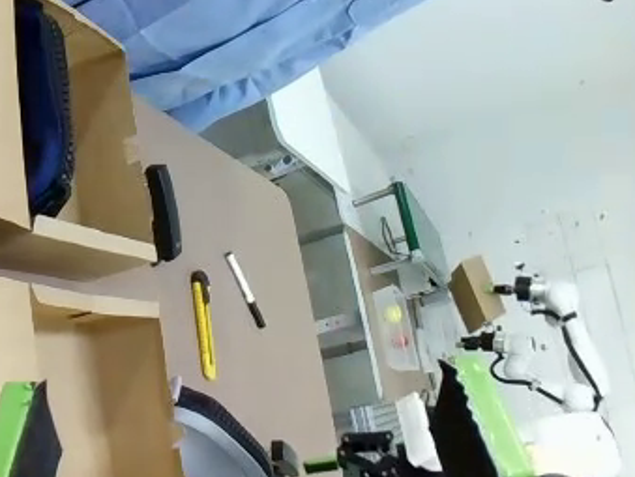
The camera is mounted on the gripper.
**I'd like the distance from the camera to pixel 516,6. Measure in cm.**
From where the picture was taken, pixel 516,6 is about 294.4 centimeters away.

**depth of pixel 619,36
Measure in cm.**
In this image, the depth of pixel 619,36 is roughly 309.9 centimeters.

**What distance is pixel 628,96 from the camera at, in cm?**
From the lens, pixel 628,96 is about 336.3 centimeters away.

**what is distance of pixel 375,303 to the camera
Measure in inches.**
The z-distance from the camera to pixel 375,303 is 85.4 inches.

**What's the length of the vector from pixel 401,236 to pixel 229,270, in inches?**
Pixel 229,270 lies at a distance from pixel 401,236 of about 65.0 inches.

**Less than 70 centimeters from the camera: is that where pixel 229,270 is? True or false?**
false

